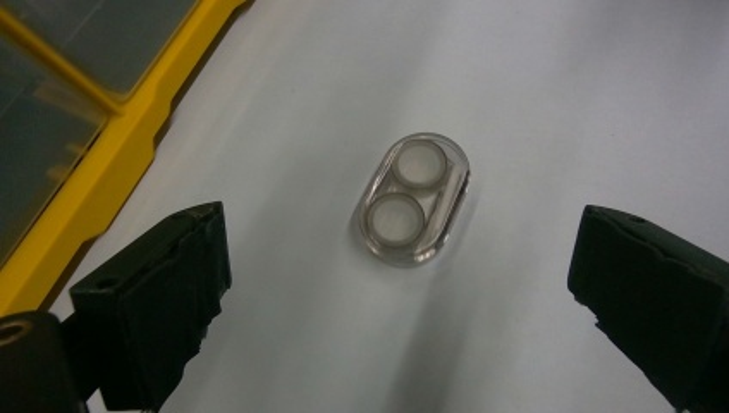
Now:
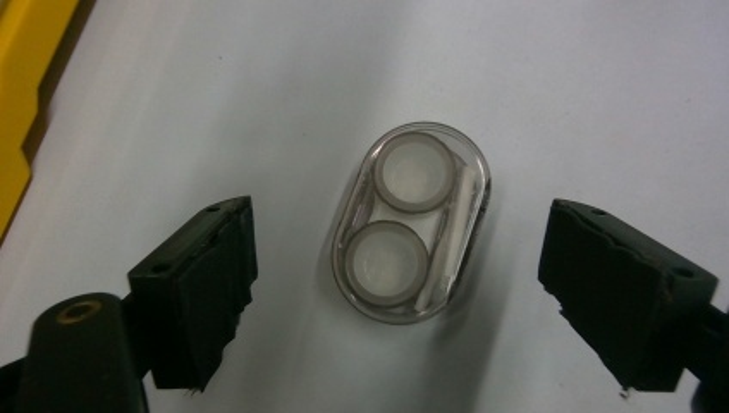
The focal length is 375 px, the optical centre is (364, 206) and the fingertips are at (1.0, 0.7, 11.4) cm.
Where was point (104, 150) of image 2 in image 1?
[206, 144]
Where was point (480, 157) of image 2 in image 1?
[465, 159]
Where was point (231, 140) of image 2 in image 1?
[297, 139]
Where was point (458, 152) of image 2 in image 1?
[450, 156]
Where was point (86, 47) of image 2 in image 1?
[206, 76]
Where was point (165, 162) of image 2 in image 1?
[249, 153]
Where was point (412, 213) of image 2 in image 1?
[415, 189]
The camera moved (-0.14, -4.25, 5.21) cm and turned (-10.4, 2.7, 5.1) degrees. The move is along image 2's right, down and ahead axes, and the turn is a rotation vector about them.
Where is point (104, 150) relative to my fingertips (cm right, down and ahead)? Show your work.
Same point in image 1: (206, 144)
Lens distortion: small
Corrected for the turn = (206, 144) rotated by (10.4, -2.7, -5.1) degrees = (169, 85)
Parallax in x = 169 - 104 = 65 px
Pixels from centre = 169 - 364 = -195 px
Depth = (focal length * move right - pixels from centre * move ahead) / parallax = (375 * (-0.14) - (-195) * 5.21) / 65 = (-52.5 - (-1015.95)) / 65 = 963.45 / 65 = 14.8 cm
Right of the camera: about -10.4 cm
Down from the camera: about -2.3 cm
From the fingertips = (right, down, depth) - fingertips = (-10.4, -2.3, 14.8) - (1.0, 0.7, 11.4) = (-11.4, -3.0, 3.4) cm
Between the fingers? no
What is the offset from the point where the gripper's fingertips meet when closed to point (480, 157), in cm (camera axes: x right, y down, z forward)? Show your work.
Same point in image 1: (465, 159)
Lens distortion: small
Corrected for the turn = (465, 159) rotated by (10.4, -2.7, -5.1) degrees = (442, 80)
Parallax in y = 80 - 157 = -77 px
Pixels from centre = 80 - 206 = -126 px
Depth = (focal length * move down - pixels from centre * move ahead) / parallax = (375 * (-4.25) - (-126) * 5.21) / (-77) = (-1593.75 - (-656.46)) / (-77) = -937.29 / (-77) = 12.2 cm
Right of the camera = (x - centre x) * depth / focal length = (480 - 364) * 12.2 / 375 = 3.8 cm
Down from the camera = (y - centre y) * depth / focal length = (157 - 206) * 12.2 / 375 = -1.6 cm
From the fingertips = (right, down, depth) - fingertips = (3.8, -1.6, 12.2) - (1.0, 0.7, 11.4) = (2.8, -2.3, 0.8) cm
Between the fingers? no
